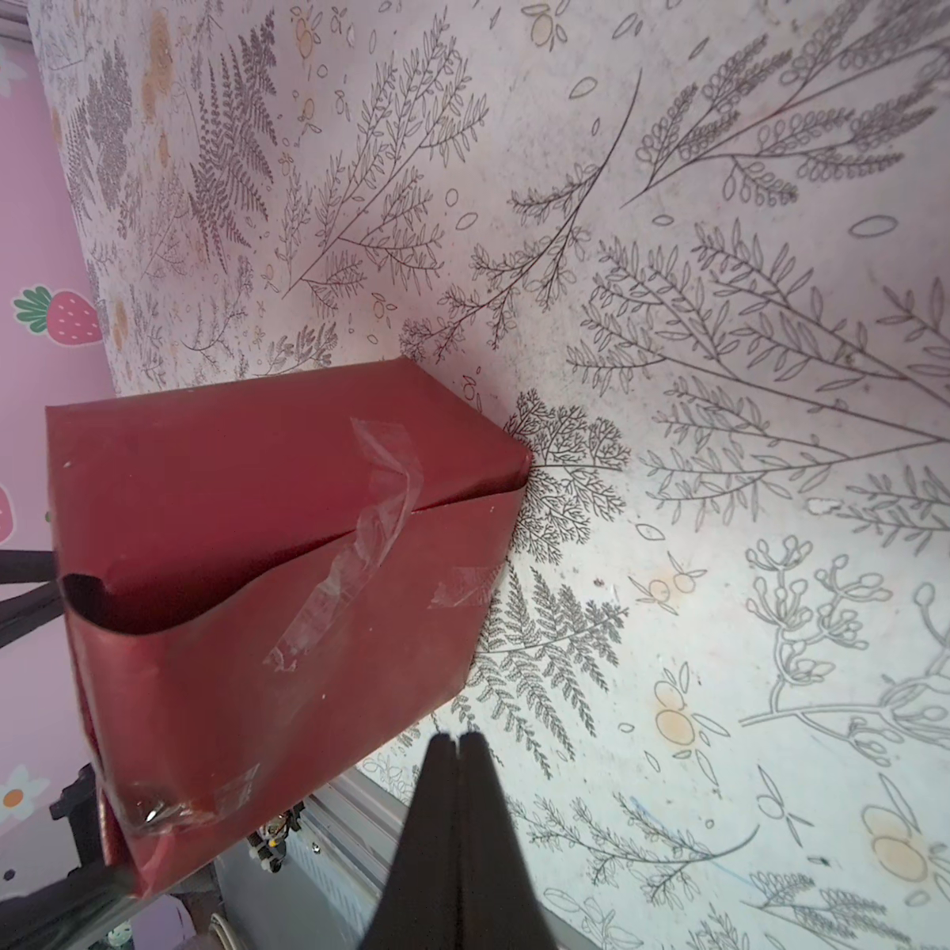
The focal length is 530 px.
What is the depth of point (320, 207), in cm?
26.2
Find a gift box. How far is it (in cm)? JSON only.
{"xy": [286, 519], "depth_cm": 13.3}
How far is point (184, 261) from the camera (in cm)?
40.7
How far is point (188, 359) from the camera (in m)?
0.44
